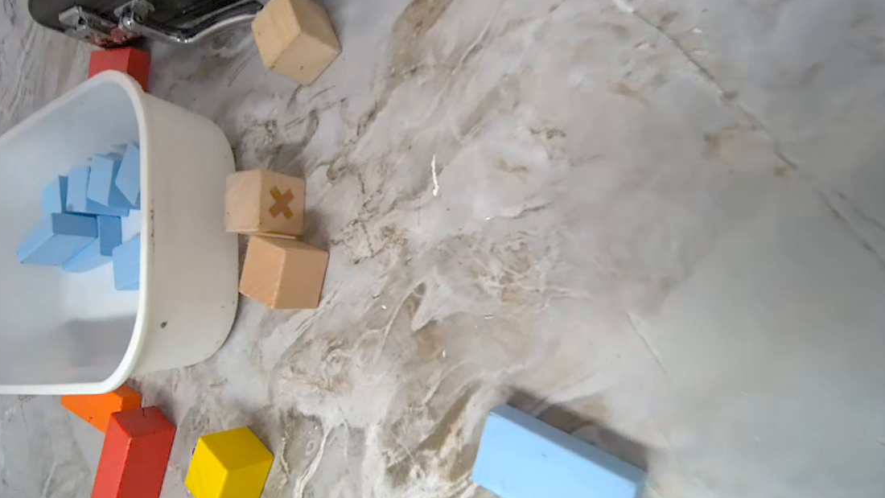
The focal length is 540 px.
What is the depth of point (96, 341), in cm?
41.4
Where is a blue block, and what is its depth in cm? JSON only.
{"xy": [557, 477], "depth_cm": 19.7}
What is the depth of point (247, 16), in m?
0.326
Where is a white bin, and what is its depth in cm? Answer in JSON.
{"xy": [59, 336], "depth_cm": 43.2}
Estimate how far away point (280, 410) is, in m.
0.302
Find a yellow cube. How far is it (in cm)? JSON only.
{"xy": [231, 464], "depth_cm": 28.3}
